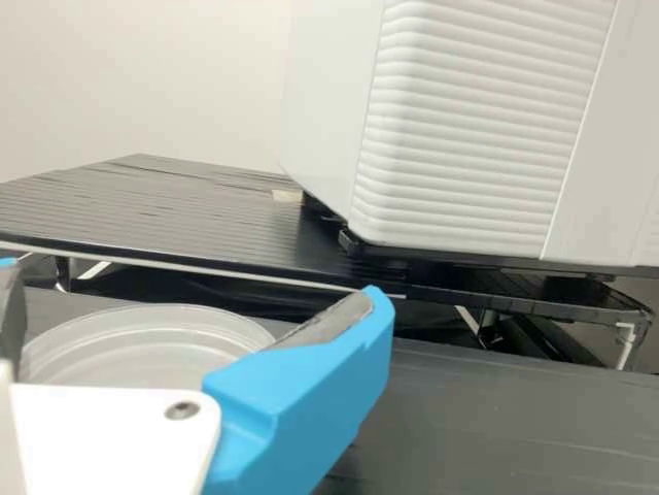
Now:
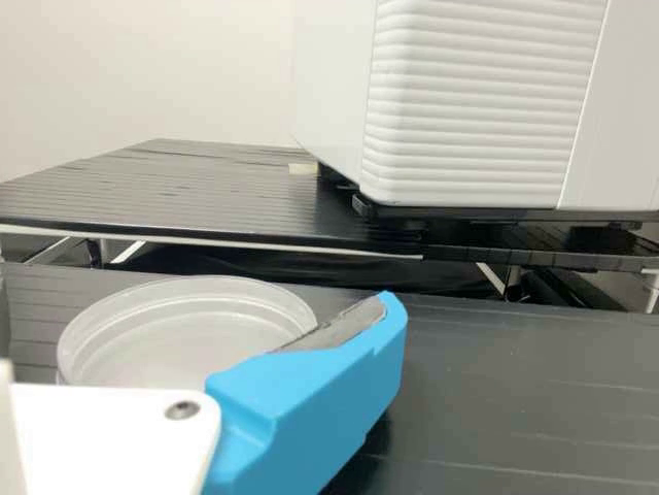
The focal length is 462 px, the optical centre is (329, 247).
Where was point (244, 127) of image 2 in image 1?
[228, 149]
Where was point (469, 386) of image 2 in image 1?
[454, 444]
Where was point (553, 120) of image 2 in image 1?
[541, 173]
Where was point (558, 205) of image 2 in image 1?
[541, 256]
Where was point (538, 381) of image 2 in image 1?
[523, 441]
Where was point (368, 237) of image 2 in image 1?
[351, 273]
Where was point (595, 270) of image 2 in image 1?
[572, 321]
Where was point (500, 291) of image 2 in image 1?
[474, 331]
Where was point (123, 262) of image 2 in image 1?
[91, 278]
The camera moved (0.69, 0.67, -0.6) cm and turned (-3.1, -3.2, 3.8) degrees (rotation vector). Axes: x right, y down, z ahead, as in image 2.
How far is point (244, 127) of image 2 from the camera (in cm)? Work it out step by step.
Match in image 1: (228, 149)
Lens distortion: small
With the camera's turn undone = (228, 149) rotated by (3.1, 3.2, -3.8) degrees = (247, 130)
Disparity in x = 247 - 244 = 3 px, too small to triangulate
Depth by eye ~ 90.2 cm
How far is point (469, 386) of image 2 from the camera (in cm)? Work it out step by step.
Match in image 1: (454, 444)
Lens distortion: small
With the camera's turn undone = (454, 444) rotated by (3.1, 3.2, -3.8) degrees = (491, 409)
Disparity in y = 409 - 386 = 23 px
Pixels from centre = 409 - 247 = 162 px
Depth = (focal length * move down - pixels from centre * move ahead) / disparity = (462 * 0.67 - 162 * (-0.6)) / 23 = (309.54 - (-97.2)) / 23 = 406.74 / 23 = 17.7 cm
